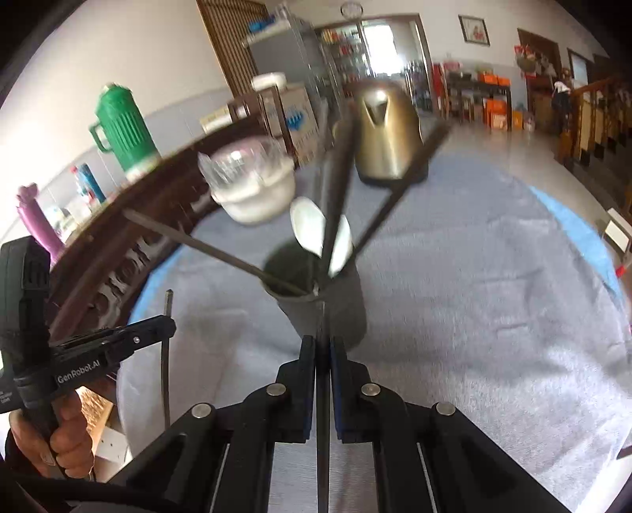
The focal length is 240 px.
Question: Give the 3D distance separating the thin chopstick at 323,394 and the point at 494,131. Report lengths in millimeters. A rough figure will do. Say it as you would aloud.
Answer: three thousand nine hundred twenty-nine millimetres

Question: Okay, how far behind the point at 308,309 does the point at 486,214 sit, in millimeters? A rough figure will do. Say it as you would aloud.
Answer: one hundred thirty-nine millimetres

Question: What is the depth value of the thin chopstick at 323,394, in millimeters? A rough figure will do. Say it as you would aloud.
Answer: one hundred thirteen millimetres

Question: Please determine whether the point at 426,109 is closer to the camera than the point at 287,146.
Answer: no

Question: What distance is there between the point at 308,309 and the point at 287,146, in millimeters? A rough figure will do. Say it as you would aloud.
Answer: one thousand four hundred seventy-seven millimetres

